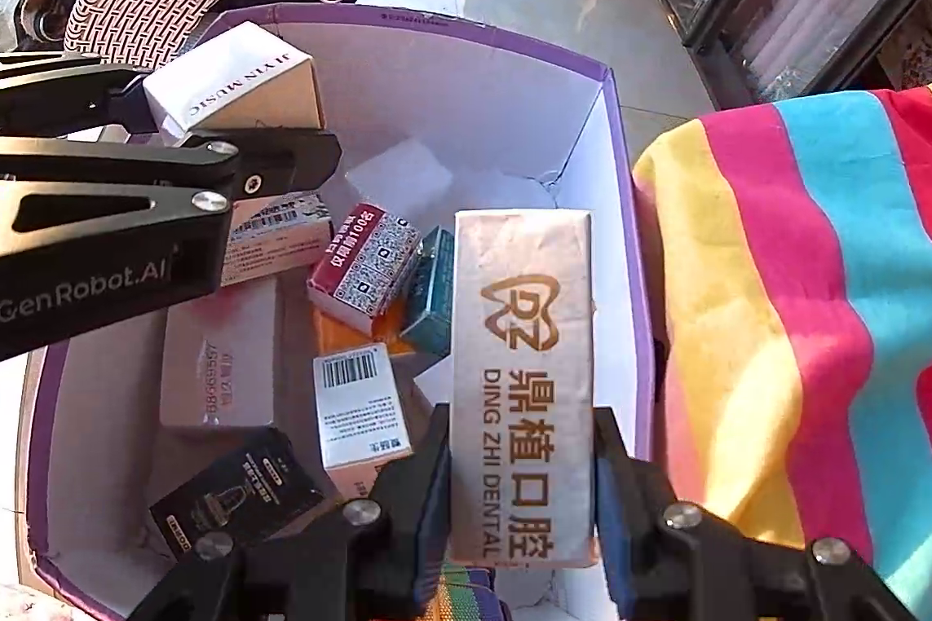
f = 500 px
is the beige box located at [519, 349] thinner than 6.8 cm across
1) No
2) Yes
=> 2
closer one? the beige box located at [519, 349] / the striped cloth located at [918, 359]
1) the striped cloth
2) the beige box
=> 2
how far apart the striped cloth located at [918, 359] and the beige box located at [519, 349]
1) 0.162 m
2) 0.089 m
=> 1
